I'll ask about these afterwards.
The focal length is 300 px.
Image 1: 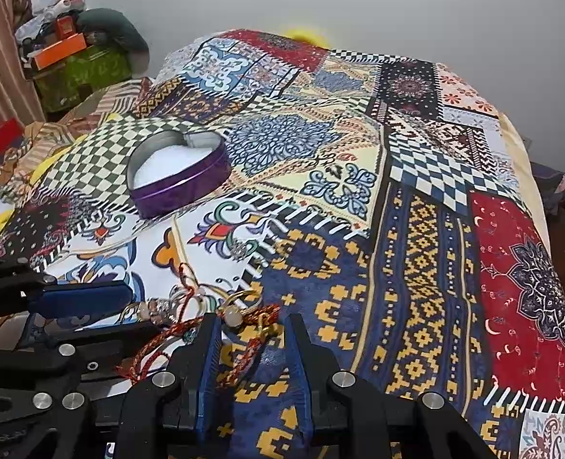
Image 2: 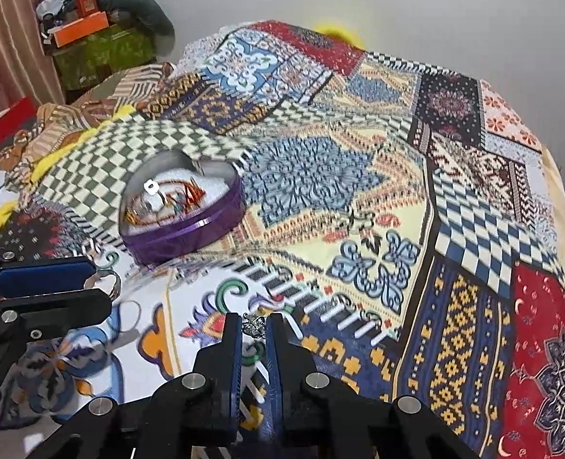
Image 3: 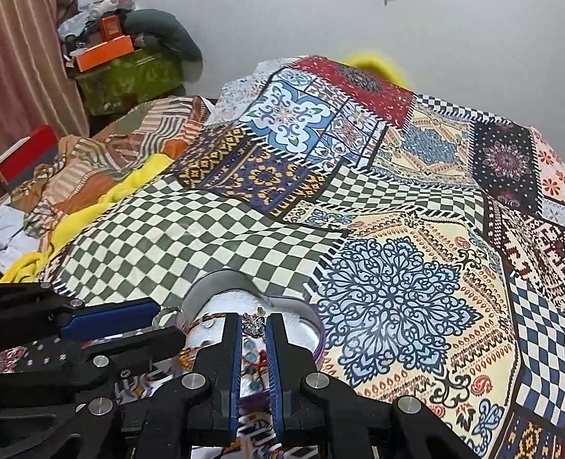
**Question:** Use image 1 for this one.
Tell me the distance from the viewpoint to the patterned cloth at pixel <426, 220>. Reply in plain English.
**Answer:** It's roughly 0.224 meters from the lens.

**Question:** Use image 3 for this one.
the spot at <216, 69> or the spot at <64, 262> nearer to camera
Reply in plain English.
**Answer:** The spot at <64, 262>, it seems.

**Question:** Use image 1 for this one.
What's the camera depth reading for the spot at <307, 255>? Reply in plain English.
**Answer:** About 0.177 meters.

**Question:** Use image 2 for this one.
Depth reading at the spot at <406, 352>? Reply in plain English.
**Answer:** Estimated at 0.149 meters.

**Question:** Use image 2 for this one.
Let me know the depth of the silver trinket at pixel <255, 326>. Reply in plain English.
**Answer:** I'd estimate 0.143 meters.

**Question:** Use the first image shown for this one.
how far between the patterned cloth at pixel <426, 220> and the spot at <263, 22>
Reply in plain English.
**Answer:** Straight line: 1.391 meters.

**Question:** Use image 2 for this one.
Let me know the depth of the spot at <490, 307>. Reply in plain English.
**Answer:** Estimated at 0.174 meters.

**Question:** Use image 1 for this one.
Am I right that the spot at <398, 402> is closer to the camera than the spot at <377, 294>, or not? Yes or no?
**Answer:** Yes.

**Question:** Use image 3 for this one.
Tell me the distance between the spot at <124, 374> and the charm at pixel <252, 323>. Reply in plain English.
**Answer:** 0.096 meters

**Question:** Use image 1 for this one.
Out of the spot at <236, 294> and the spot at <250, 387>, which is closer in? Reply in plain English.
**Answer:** The spot at <250, 387> is nearer.

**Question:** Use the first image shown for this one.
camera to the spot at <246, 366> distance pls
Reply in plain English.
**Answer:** Looks like 0.120 meters.

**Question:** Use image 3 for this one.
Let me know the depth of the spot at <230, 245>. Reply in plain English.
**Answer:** 0.266 meters, roughly.

